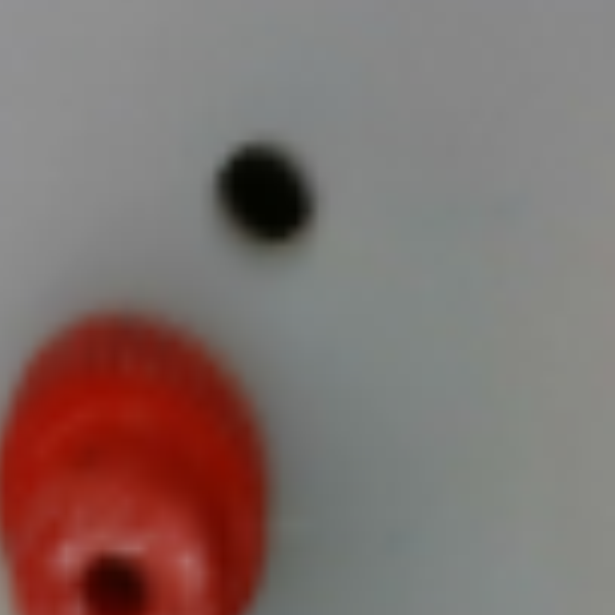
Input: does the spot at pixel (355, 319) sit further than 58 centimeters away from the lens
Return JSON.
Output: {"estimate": false}
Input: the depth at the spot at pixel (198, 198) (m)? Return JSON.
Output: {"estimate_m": 0.309}
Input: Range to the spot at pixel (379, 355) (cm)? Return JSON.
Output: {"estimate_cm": 31.3}
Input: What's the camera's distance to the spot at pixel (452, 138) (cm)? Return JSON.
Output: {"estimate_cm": 29.8}
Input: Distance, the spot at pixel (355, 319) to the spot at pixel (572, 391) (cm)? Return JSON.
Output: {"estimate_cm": 8.0}
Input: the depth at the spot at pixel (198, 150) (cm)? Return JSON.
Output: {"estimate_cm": 30.6}
